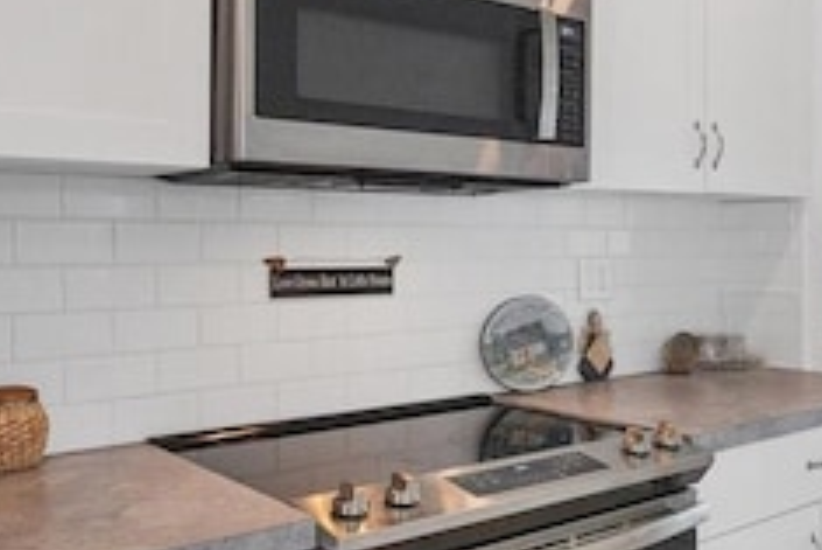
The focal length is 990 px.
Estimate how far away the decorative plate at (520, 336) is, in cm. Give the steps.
Endpoints: (476, 342), (576, 342)
True size ≈ 25.1 cm
Size in pixels = 576 − 476 = 100 px
Distance = focal length × true size / size in pixels = 990 × 25.1 / 100 = 248.5 cm
